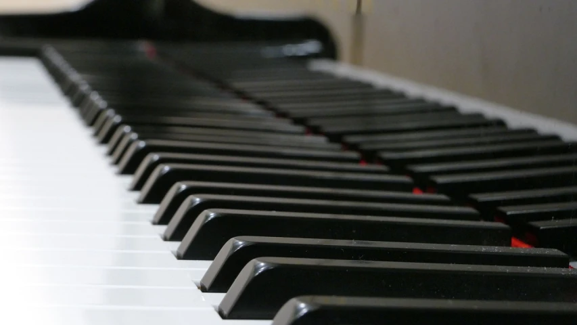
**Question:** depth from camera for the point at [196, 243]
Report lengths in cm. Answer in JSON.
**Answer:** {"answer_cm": 37}

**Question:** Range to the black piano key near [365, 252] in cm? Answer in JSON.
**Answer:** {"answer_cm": 35}

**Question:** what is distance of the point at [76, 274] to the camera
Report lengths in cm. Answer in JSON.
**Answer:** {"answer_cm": 35}

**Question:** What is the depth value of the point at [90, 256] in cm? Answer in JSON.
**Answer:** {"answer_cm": 37}

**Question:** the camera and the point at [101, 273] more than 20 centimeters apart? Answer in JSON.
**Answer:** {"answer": true}

